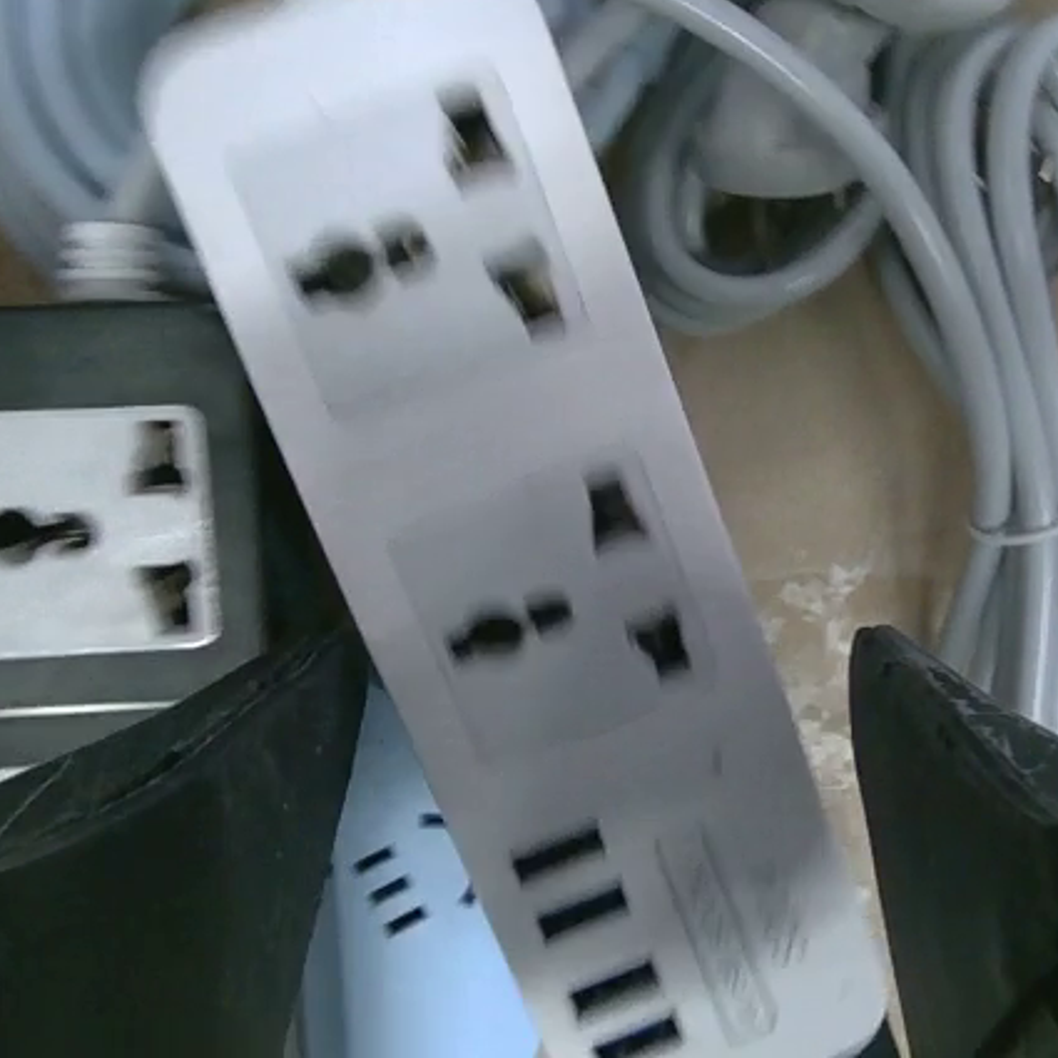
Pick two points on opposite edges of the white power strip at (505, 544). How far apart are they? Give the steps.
Actual span ≈ 4.7 cm
Edges: (349, 600), (703, 474)
Apparent span = √((703 - 349)² + (600 - 474)²) = 376 px
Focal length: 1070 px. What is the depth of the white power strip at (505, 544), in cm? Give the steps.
Depth = focal length · actual span / apparent span = 1070 · 4.7 / 376 = 13.4 cm
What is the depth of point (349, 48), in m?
0.124
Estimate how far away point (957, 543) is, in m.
0.233
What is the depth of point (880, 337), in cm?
23.0
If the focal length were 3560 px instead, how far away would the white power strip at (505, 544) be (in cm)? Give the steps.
Depth = focal length · actual span / apparent span = 3560 · 4.7 / 376 = 44.5 cm
